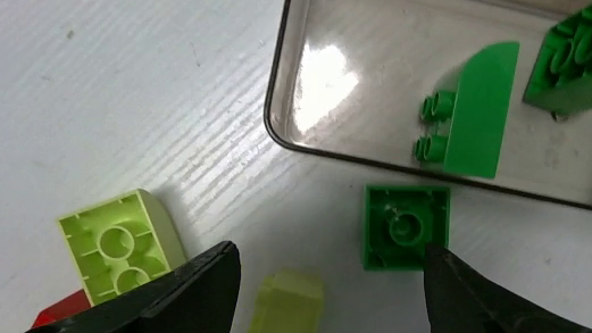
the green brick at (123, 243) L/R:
Left.
